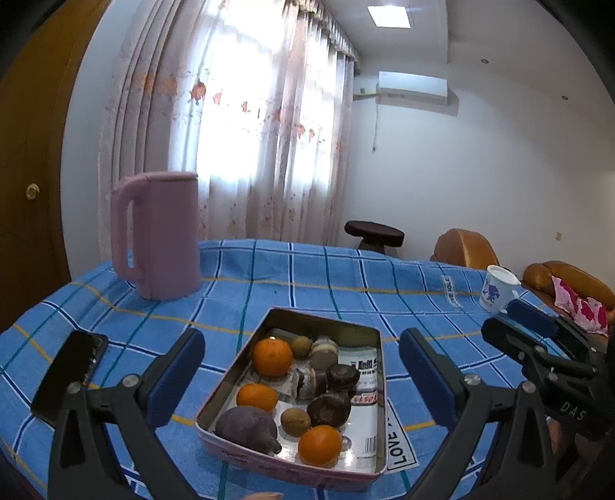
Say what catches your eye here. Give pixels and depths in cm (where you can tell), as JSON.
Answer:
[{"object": "dark stool", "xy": [375, 233], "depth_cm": 209.1}, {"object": "dark purple fruit", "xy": [246, 424], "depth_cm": 13.8}, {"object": "pink metal tin", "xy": [361, 334], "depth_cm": 29.1}, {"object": "pink kettle", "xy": [158, 239], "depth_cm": 32.5}, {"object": "black phone", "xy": [71, 373]}]

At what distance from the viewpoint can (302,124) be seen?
5.306 ft

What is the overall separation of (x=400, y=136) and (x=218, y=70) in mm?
2077

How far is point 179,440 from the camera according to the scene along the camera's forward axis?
0.146 meters

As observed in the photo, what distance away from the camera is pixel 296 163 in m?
1.708

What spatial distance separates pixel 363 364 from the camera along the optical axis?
27.3 cm

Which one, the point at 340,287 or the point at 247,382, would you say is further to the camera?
the point at 340,287

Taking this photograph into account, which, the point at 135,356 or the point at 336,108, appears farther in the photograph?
the point at 336,108

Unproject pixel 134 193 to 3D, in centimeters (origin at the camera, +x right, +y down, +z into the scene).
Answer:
(-24.1, -10.1, 26.8)

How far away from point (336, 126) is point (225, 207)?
1537 millimetres

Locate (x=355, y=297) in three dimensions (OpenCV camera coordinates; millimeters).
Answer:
(107, 67, 448)

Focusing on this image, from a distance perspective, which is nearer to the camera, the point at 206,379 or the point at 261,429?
the point at 261,429

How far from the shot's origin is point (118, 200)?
0.244 m

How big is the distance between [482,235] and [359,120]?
74.08 inches

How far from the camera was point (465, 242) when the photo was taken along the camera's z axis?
1277 millimetres

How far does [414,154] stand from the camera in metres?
2.169

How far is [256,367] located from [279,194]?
1.472 metres

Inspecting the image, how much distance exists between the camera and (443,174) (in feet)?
6.784
